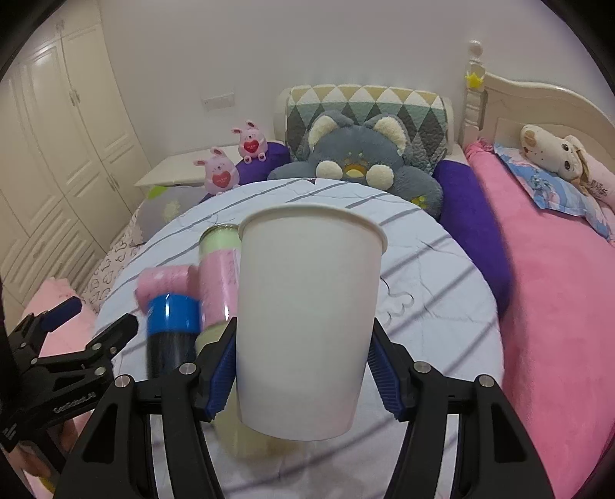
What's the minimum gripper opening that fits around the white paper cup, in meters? approximately 0.058 metres
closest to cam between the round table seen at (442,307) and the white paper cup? the white paper cup
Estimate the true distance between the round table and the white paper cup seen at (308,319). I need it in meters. approximately 0.201 metres
